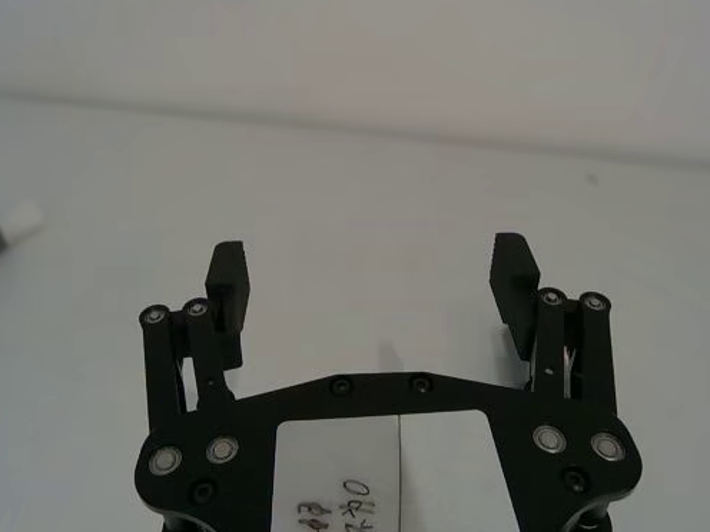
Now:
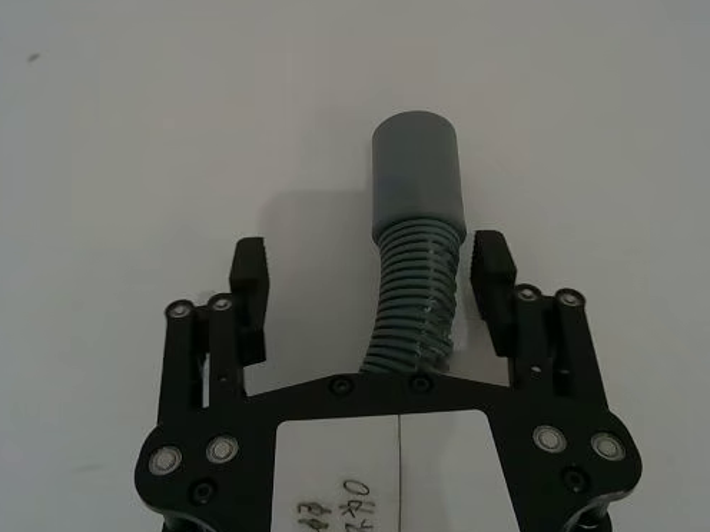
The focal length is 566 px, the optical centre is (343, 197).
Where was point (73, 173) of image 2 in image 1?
[303, 348]
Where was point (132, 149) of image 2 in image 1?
[345, 336]
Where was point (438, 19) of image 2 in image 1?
[549, 276]
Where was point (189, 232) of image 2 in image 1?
hidden
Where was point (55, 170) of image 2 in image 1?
[289, 344]
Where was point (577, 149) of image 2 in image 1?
[654, 373]
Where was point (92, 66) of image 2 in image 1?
[312, 276]
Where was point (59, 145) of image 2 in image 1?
[291, 327]
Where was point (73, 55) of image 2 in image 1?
[298, 267]
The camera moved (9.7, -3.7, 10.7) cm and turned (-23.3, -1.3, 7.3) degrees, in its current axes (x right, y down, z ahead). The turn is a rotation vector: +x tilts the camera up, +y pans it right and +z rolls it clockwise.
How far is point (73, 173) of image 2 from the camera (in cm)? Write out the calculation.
Same point in image 1: (303, 348)
Lens distortion: small
Corrected for the turn = (303, 348) rotated by (23.3, 1.3, -7.3) degrees = (321, 117)
Shift in x = 321 − 73 = 248 px
Pixels from centre = 321 − 343 = -22 px
Depth = (focal length × move right − pixels from centre × move ahead) / shift = (566 × 9.7 − (-22) × 10.7) / 248 = (5490.2 − (-235.4)) / 248 = 5725.6 / 248 = 23.1 cm
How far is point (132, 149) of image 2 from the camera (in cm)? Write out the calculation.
Same point in image 1: (345, 336)
Lens distortion: small
Corrected for the turn = (345, 336) rotated by (23.3, 1.3, -7.3) degrees = (361, 101)
Shift in x = 361 − 132 = 229 px
Pixels from centre = 361 − 343 = 18 px
Depth = (focal length × move right − pixels from centre × move ahead) / shift = (566 × 9.7 − 18 × 10.7) / 229 = (5490.2 − 192.6) / 229 = 5297.6 / 229 = 23.1 cm
